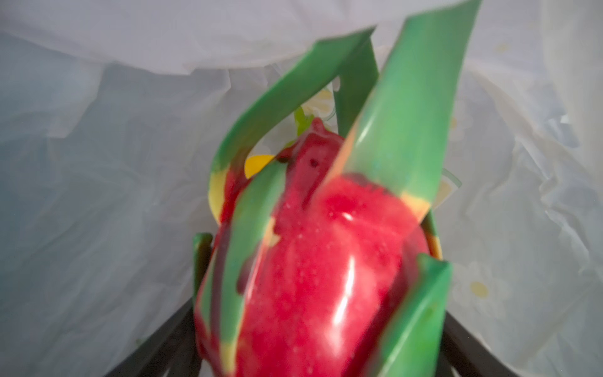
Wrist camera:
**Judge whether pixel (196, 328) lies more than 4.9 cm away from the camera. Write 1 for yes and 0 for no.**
1

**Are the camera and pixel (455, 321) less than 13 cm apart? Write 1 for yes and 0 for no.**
1

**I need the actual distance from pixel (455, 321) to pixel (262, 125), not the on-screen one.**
The estimated distance from pixel (262, 125) to pixel (455, 321) is 8.7 cm.

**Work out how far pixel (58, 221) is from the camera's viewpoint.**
Judging by eye, pixel (58, 221) is 15.9 cm from the camera.

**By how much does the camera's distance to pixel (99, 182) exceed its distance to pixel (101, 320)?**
Along the optical axis, pixel (99, 182) lies beyond pixel (101, 320) by 2.5 cm.

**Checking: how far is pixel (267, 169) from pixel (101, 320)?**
Pixel (101, 320) lies at a distance from pixel (267, 169) of about 17.6 cm.

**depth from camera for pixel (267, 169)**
The depth of pixel (267, 169) is 6.7 cm.

